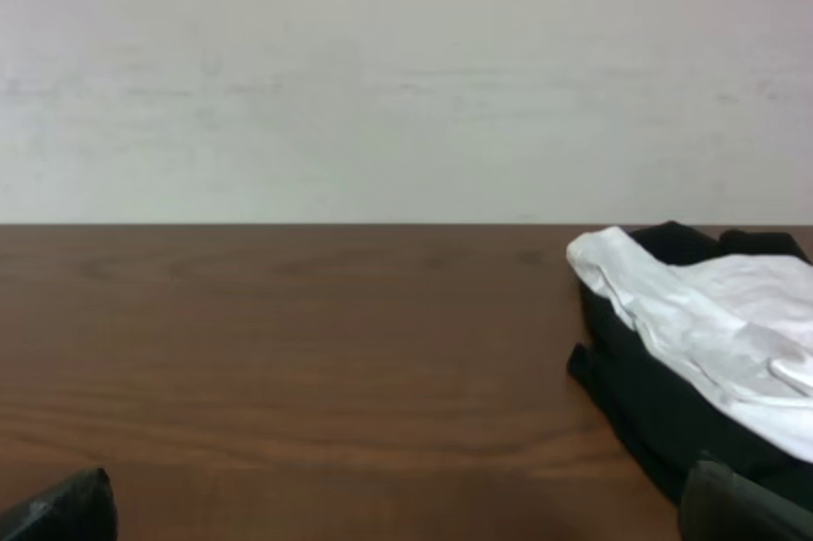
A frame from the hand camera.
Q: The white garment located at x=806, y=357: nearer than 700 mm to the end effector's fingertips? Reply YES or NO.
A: YES
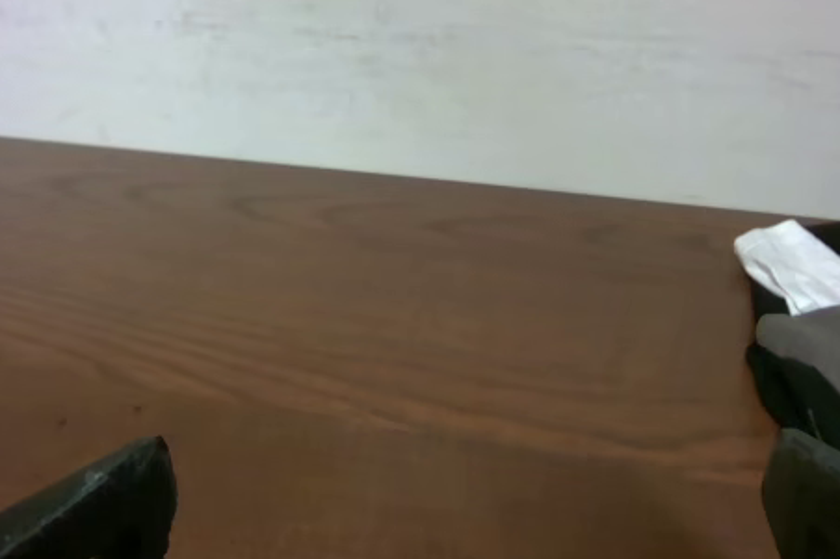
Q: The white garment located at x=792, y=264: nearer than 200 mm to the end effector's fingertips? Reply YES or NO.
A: NO
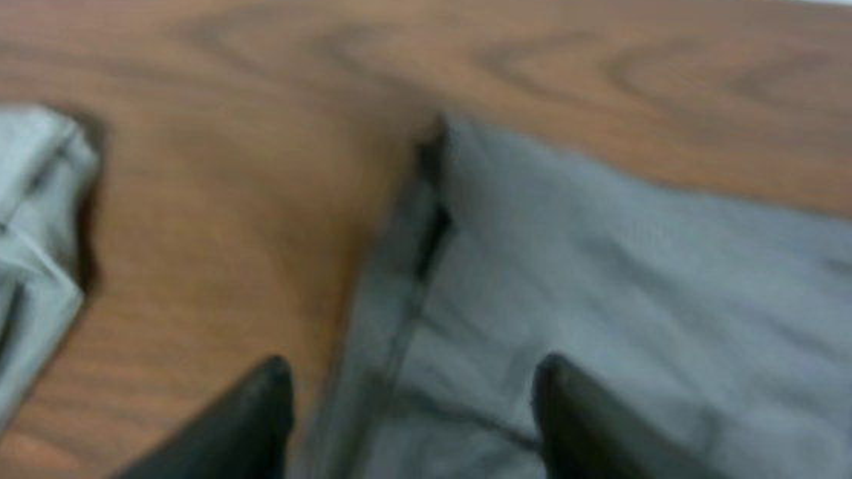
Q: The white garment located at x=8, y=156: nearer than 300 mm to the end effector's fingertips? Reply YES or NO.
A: YES
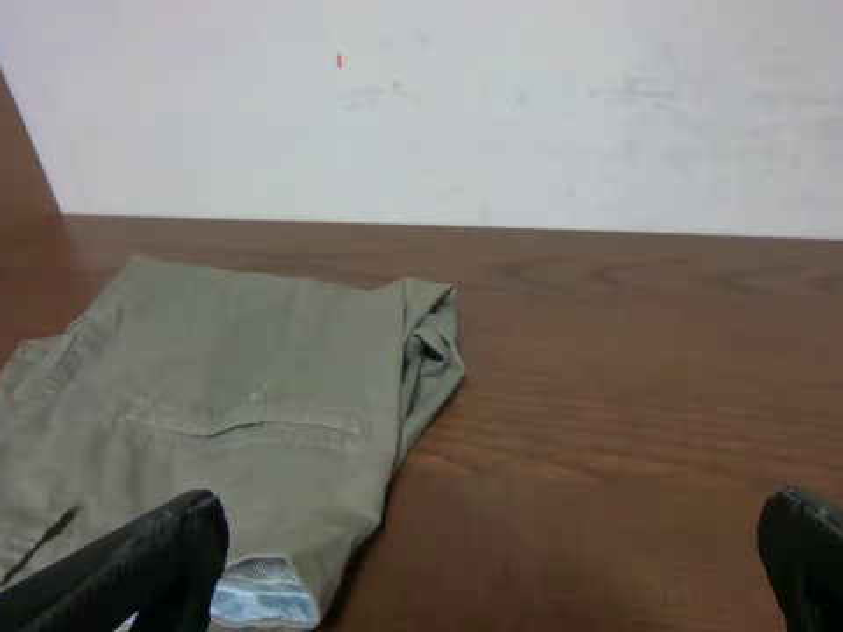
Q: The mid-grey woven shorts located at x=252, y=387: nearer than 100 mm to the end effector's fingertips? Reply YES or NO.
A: NO
